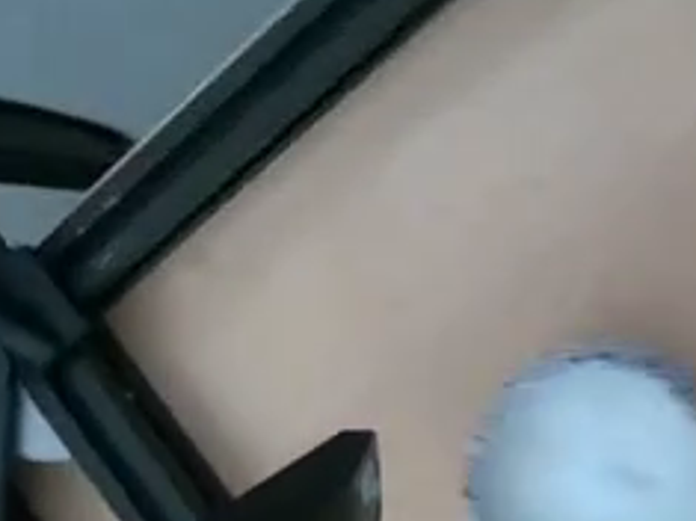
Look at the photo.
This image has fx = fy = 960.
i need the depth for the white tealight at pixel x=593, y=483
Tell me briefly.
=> Its depth is about 0.201 m.
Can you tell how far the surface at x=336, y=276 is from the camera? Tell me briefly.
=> Somewhere near 0.253 m.
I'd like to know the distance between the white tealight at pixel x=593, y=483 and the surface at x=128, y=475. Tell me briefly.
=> About 0.122 m, straight-line.
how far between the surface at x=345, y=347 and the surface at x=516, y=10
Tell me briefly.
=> Estimated: 0.096 m.
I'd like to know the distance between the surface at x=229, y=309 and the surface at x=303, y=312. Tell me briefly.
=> My estimate is 0.021 m.
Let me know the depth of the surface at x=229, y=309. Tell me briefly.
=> About 0.264 m.
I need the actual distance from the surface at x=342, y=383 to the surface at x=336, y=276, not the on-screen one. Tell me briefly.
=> Estimated: 0.028 m.
